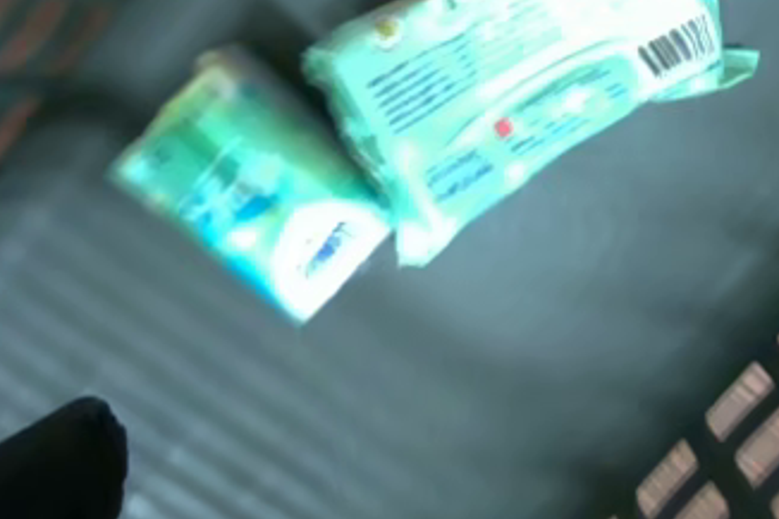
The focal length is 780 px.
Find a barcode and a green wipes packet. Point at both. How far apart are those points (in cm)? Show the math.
Barcode: pixel (684, 46), depth ~ 23.7 cm
Green wipes packet: pixel (481, 72), depth ~ 23.0 cm
Gap in the image plane ~ 6.3 cm
Depth gap = 23.7 - 23.0 = 0.7 cm
Straight-line distance = sqrt(gap in the image plane**2 + depth gap**2) = sqrt(6.3**2 + 0.7**2) = 6.3 cm
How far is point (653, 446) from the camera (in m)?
0.274
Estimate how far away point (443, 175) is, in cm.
23.4
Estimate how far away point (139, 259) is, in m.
0.261
